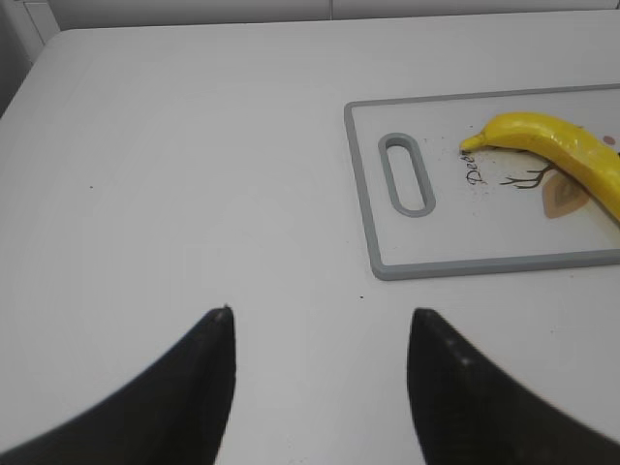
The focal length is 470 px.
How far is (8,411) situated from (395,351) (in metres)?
0.274

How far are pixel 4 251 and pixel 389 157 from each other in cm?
36.2

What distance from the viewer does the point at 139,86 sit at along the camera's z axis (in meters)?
0.566

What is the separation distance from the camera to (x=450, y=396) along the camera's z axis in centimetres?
8.9

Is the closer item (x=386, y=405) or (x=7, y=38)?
(x=386, y=405)

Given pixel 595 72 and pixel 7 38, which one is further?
pixel 7 38

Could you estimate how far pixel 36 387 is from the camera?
0.340 metres

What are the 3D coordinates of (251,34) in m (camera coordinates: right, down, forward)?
(-0.081, -0.244, 0.633)

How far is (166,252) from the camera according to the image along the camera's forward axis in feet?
1.351

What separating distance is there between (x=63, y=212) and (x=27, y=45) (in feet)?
1.196

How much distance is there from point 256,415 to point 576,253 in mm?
284

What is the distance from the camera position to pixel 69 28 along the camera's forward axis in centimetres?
68.1

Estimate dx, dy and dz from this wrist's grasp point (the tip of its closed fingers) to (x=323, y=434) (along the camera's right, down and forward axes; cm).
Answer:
(0.5, 11.0, 19.5)

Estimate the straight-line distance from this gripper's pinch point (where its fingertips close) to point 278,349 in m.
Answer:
0.244

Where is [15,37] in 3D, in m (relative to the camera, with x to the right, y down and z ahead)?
(-0.405, -0.247, 0.652)

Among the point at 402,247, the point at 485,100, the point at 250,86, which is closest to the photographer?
the point at 402,247

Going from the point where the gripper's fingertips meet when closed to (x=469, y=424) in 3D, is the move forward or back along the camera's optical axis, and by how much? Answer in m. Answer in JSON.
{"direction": "back", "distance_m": 0.040}

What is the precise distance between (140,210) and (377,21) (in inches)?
16.12

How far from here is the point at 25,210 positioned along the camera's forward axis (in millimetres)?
447

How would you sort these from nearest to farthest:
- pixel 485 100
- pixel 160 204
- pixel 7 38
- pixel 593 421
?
pixel 593 421 → pixel 160 204 → pixel 485 100 → pixel 7 38

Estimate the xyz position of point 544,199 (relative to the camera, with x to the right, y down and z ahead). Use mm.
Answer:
(210, -18, 433)

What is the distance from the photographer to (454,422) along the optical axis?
0.088 meters

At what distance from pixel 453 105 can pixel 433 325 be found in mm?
457

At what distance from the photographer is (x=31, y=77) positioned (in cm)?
58.5

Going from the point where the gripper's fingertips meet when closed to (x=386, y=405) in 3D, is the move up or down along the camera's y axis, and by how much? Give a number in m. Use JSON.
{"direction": "down", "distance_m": 0.095}

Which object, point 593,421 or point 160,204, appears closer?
point 593,421

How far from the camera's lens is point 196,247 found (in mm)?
414
